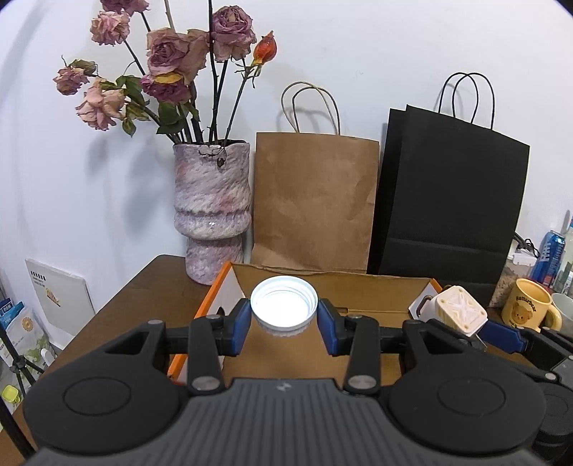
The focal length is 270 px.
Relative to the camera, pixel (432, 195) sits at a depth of 0.35 m.
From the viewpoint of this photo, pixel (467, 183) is 0.34 m away.
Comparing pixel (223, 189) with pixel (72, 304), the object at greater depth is pixel (72, 304).
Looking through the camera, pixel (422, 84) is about 0.38 m away.
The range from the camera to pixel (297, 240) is 0.45 m.
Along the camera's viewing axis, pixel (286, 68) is 0.41 m out.
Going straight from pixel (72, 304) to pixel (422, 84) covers 1.18 m.
